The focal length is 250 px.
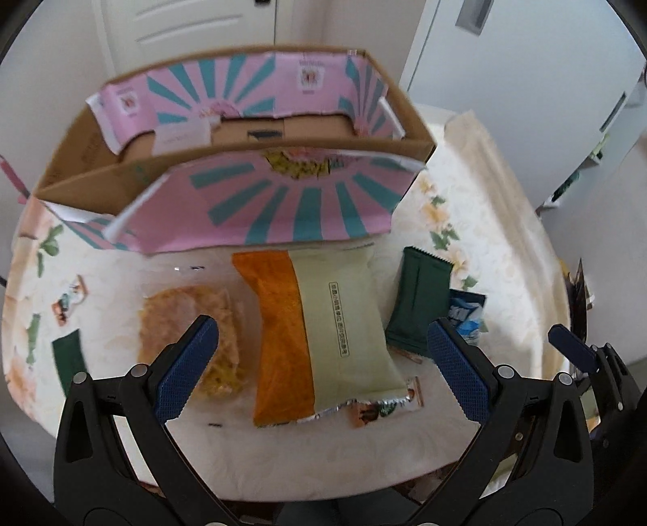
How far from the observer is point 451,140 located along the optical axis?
0.303 m

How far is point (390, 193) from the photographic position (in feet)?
0.586

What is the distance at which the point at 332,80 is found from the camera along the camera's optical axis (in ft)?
0.763

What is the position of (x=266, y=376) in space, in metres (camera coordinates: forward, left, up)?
(0.126, 0.032, -0.073)

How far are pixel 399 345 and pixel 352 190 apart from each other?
0.113m

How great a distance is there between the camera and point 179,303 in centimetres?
14.6

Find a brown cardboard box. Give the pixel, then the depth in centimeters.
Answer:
[238, 133], 25.2 centimeters

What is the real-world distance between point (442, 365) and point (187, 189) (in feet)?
0.529

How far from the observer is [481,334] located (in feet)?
0.607

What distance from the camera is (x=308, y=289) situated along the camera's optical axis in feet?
0.449

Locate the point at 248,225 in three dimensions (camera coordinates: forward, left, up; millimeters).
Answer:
(186, 58, 17)

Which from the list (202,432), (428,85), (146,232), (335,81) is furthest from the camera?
(428,85)

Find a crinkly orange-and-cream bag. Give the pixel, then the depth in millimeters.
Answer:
(319,336), 130 millimeters

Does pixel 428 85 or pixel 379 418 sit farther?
pixel 428 85

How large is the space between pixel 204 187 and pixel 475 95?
414 millimetres

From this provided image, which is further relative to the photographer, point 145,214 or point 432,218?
point 432,218

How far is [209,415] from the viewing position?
13.3 centimetres

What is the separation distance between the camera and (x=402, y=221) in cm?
23.1

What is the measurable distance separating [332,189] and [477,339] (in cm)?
17.8

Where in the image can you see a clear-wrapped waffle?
(182, 323)
